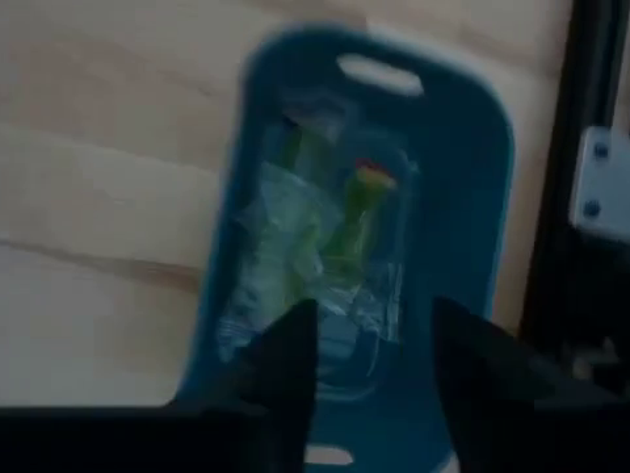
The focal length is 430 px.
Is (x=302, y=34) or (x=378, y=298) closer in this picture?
(x=302, y=34)

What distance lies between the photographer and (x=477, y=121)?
0.17 m

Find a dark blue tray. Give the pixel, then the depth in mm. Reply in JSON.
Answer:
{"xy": [481, 197], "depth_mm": 169}

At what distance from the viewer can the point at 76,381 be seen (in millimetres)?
182

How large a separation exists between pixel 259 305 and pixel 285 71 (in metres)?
0.09

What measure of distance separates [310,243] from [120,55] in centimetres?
11.5

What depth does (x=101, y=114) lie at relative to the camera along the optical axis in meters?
0.18

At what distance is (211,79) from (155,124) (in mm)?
32

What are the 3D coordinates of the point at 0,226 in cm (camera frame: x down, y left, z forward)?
(-0.4, 12.8, 17.6)

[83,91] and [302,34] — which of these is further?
[83,91]

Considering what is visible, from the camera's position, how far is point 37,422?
0.04m

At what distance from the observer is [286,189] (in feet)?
0.57

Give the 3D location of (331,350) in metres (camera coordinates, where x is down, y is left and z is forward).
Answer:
(0.050, -0.007, 0.187)

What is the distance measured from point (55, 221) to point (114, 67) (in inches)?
2.75

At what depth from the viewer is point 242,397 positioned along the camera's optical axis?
0.195 feet

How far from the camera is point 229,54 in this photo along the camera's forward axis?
0.19 metres

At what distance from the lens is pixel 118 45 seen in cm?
18.5
